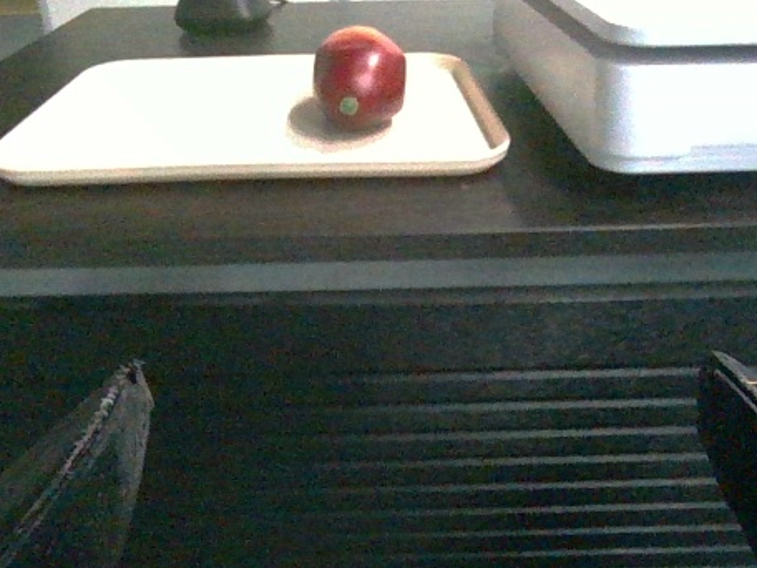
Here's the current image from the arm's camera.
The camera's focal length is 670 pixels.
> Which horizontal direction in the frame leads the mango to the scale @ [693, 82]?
right
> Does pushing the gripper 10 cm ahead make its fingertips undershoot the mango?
yes
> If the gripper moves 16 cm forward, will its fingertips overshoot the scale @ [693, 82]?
no
